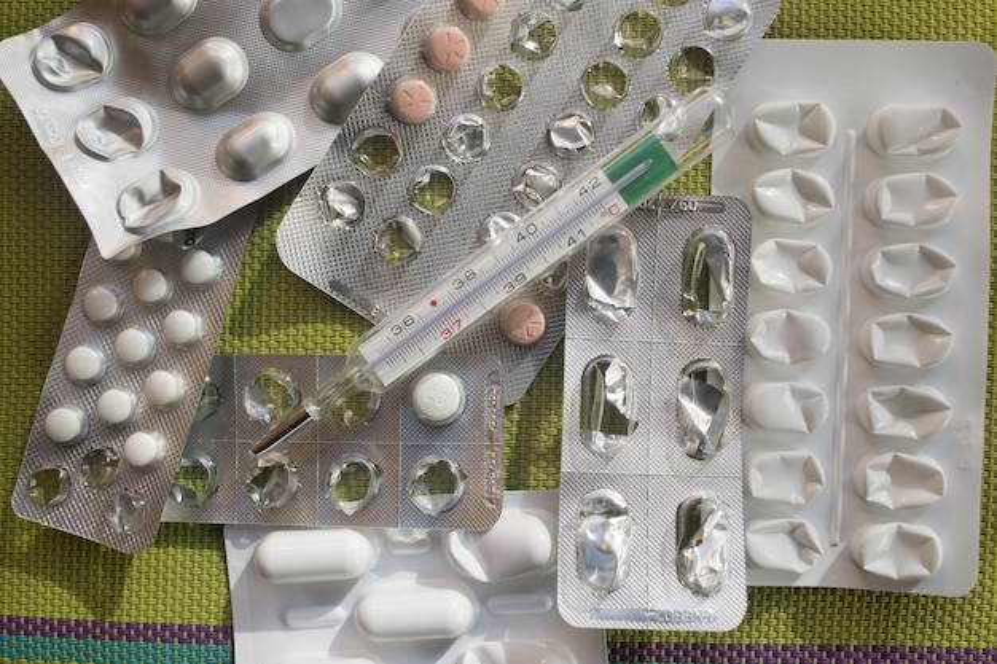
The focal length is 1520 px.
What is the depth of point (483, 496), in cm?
31.4
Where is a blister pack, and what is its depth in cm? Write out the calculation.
Position in the image: (867, 309)
Edge pixels: (862, 42), (867, 586)
Apparent span = sqrt((867 - 862)^2 + (586 - 42)^2) = 544 px
Real span: about 11.2 cm
Depth = focal length * real span / apparent span = 1520 * 11.2 / 544 = 31.3 cm
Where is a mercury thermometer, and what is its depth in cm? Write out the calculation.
Position in the image: (520, 255)
Edge pixels: (257, 451), (725, 102)
Apparent span = sqrt((725 - 257)^2 + (451 - 102)^2) = 584 px
Real span: about 11.6 cm
Depth = focal length * real span / apparent span = 1520 * 11.6 / 584 = 30.2 cm
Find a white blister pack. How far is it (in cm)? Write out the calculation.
Position in the image: (656, 422)
Edge pixels: (644, 626), (669, 196)
Apparent span = sqrt((669 - 644)^2 + (626 - 196)^2) = 431 px
Real span: about 8.7 cm
Depth = focal length * real span / apparent span = 1520 * 8.7 / 431 = 30.7 cm
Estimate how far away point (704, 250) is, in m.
0.309
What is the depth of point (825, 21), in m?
0.317
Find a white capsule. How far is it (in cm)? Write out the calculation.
Position in the image: (314, 556)
Edge pixels: (254, 558), (376, 553)
Apparent span = sqrt((376 - 254)^2 + (558 - 553)^2) = 122 px
Real span: about 2.5 cm
Depth = focal length * real span / apparent span = 1520 * 2.5 / 122 = 31.1 cm
